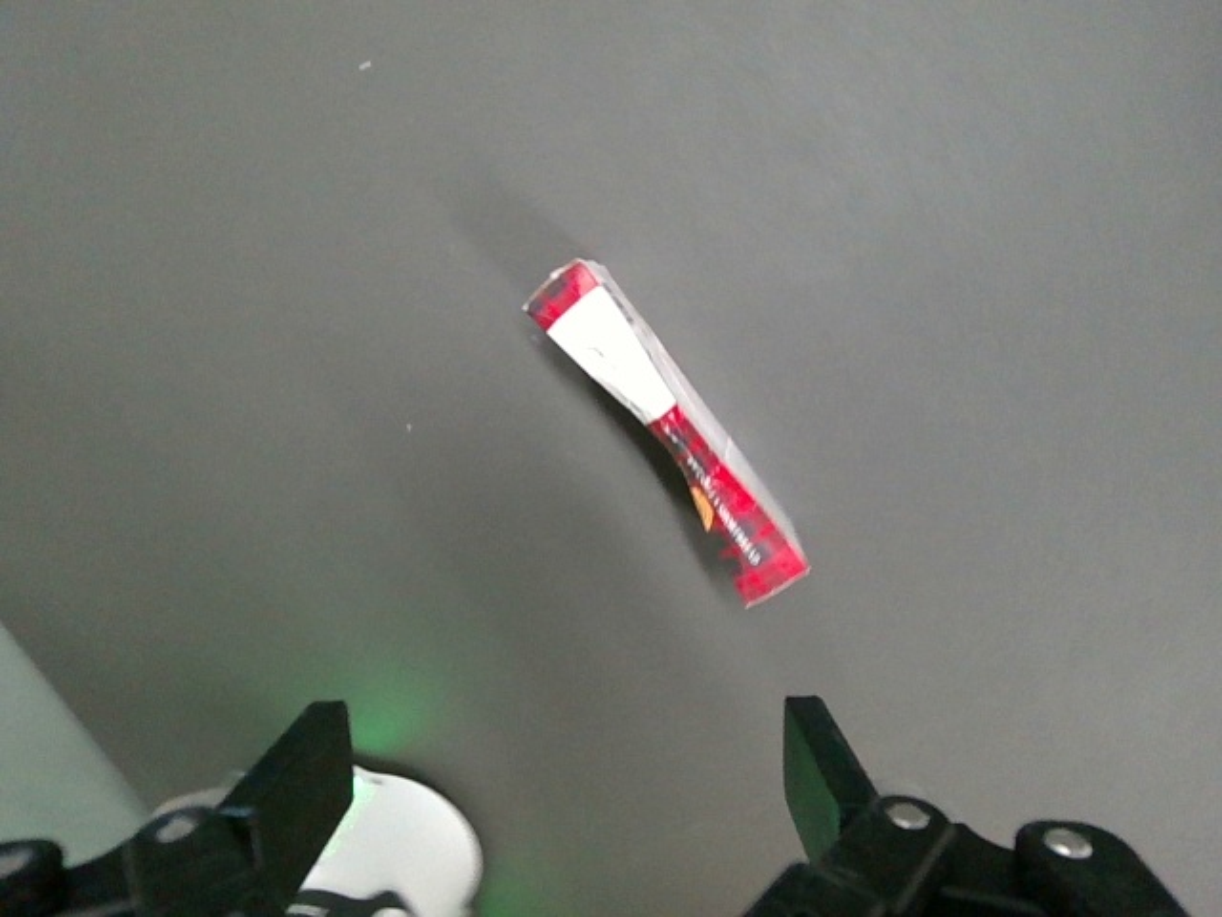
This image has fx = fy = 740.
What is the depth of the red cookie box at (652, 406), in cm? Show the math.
True size ≈ 21.4 cm
Edges: (551, 272), (787, 585)
Size in the image = √((787 − 551)² + (585 − 272)²) = 392 px
Depth = focal length × true size / size in the image = 740 × 21.4 / 392 = 40.4 cm
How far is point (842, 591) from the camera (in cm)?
51.2
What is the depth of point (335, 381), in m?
0.525
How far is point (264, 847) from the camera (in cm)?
11.3
